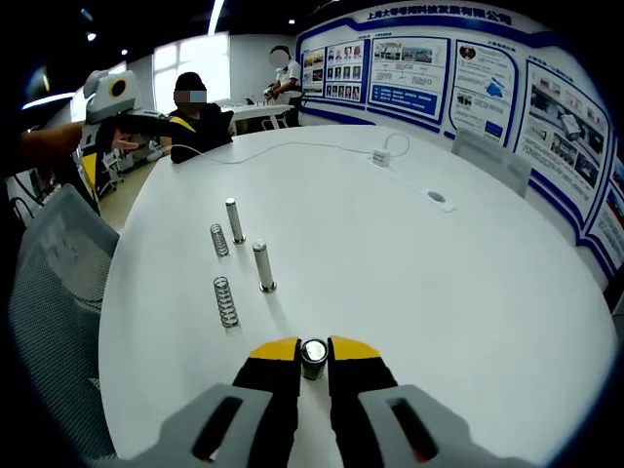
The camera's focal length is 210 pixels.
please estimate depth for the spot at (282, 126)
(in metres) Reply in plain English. The spot at (282, 126) lies at roughly 2.16m from the camera.
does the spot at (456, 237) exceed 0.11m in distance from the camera yes
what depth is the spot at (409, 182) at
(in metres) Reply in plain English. Relative to the camera, the spot at (409, 182) sits at a depth of 0.40m.
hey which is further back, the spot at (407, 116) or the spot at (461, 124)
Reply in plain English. Out of the spot at (407, 116) and the spot at (461, 124), the one further from the camera is the spot at (407, 116).
